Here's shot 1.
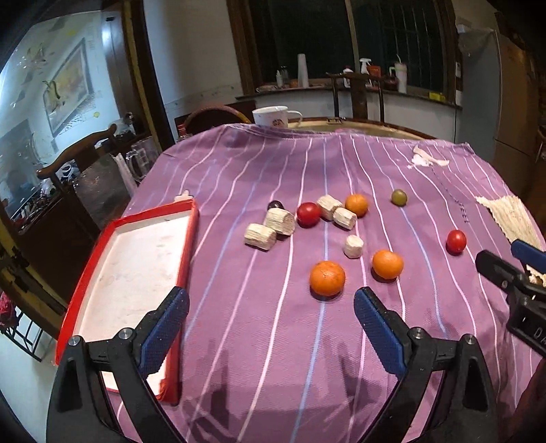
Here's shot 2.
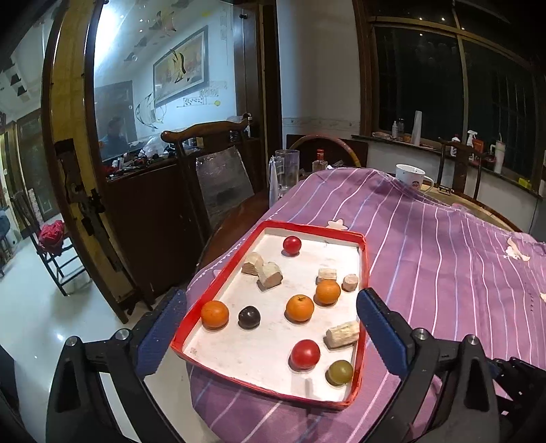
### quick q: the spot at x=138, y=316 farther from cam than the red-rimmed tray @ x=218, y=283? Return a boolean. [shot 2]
True

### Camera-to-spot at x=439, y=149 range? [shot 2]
1166 mm.

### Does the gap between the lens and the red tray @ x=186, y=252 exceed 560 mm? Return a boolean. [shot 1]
False

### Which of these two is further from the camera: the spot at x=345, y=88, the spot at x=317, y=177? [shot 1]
The spot at x=345, y=88.

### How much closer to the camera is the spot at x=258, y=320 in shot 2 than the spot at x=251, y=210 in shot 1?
85 mm.

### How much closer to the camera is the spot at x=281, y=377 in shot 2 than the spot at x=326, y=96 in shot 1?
1164 mm.

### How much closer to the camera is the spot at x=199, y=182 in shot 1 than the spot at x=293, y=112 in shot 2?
1380 mm.

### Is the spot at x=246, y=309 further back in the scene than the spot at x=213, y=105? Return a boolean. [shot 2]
False

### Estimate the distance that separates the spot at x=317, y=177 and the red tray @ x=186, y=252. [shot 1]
260 mm.

